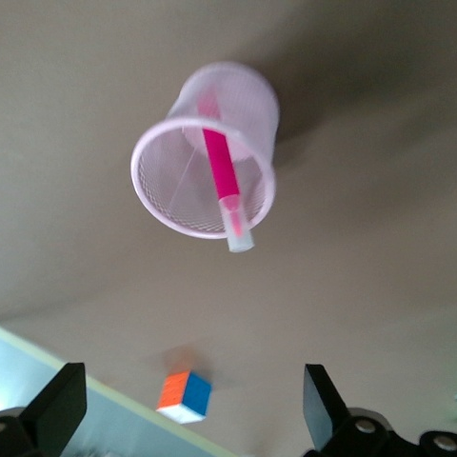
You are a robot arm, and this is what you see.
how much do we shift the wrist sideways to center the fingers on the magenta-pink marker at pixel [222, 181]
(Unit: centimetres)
right: 1.2 centimetres
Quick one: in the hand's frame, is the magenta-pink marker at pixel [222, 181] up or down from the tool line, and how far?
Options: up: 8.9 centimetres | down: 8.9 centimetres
up: 8.9 centimetres
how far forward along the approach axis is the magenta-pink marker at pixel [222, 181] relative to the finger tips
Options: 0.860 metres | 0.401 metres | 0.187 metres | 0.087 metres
0.087 metres
